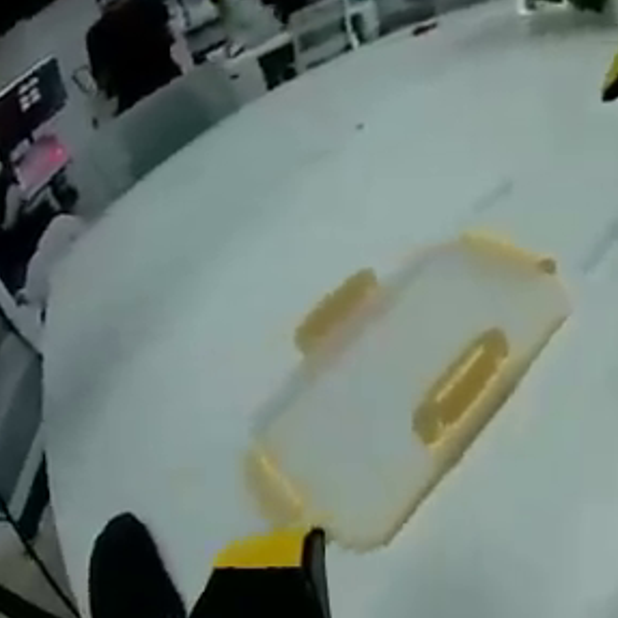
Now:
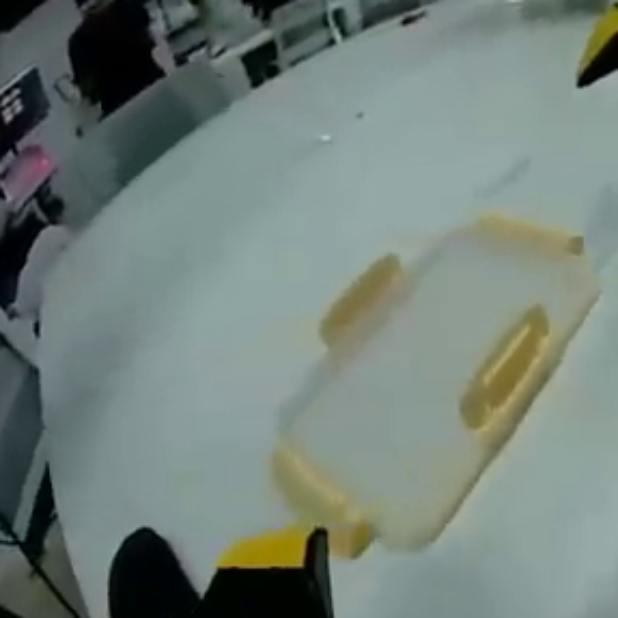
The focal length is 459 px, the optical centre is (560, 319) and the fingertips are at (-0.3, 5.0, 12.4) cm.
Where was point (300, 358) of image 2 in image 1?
[278, 364]
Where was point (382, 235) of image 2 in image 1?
[371, 248]
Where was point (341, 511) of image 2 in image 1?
[299, 513]
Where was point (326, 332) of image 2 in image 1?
[301, 341]
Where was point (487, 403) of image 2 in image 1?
[440, 420]
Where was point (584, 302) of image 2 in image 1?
[551, 323]
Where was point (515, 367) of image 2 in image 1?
[470, 386]
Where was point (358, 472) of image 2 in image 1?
[322, 477]
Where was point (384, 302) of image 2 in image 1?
[359, 315]
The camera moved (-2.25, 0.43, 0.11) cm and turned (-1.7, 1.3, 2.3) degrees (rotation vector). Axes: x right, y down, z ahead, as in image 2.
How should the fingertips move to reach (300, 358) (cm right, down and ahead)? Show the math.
Match in image 1: (278, 364)
Lens distortion: too large to triangulate
Estimated depth ≈ 23.4 cm
Right of the camera ≈ -15.1 cm
Down from the camera ≈ 2.2 cm
From the fingertips = (right, down, depth) − fingertips = (-15.1, 2.2, 23.4) − (-0.3, 5.0, 12.4) = (-14.8, -2.8, 11.0) cm
Would closing now pinch that exact spot? no
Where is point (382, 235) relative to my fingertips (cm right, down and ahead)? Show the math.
Match in image 1: (371, 248)
Lens distortion: too large to triangulate
Estimated depth ≈ 30.2 cm
Right of the camera ≈ -12.6 cm
Down from the camera ≈ -5.9 cm
From the fingertips = (right, down, depth) − fingertips = (-12.6, -5.9, 30.2) − (-0.3, 5.0, 12.4) = (-12.3, -10.9, 17.8) cm
Would closing now pinch that exact spot? no
